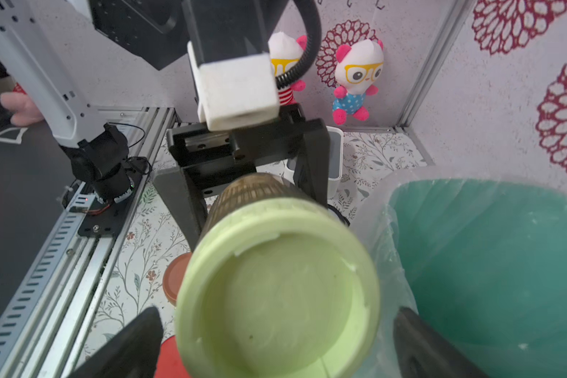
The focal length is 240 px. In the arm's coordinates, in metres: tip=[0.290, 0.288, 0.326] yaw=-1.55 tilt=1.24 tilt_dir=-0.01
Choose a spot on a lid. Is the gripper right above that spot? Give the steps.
Lid: pixel (280, 310)
Spot straight below the gripper: (280, 323)
Error right in the image ~ -0.001 m
Error up in the image ~ 0.000 m
Image right, in the arm's axes = (cos(yaw), sin(yaw)) = (cos(-1.55), sin(-1.55)) = (0.021, -1.000)
Image up, in the arm's axes = (-sin(yaw), cos(yaw)) = (1.000, 0.021)
Move = error right * image right + error up * image up = -0.001 * (0.021, -1.000) + 0.000 * (1.000, 0.021) = (0.000, 0.001) m
New position = tip + move = (0.290, 0.288) + (0.000, 0.001) = (0.290, 0.289) m
Length of the move = sqrt(0.000**2 + 0.001**2) = 0.001 m
Lined up (within 0.02 m)? 0.001 < 0.02, so yes
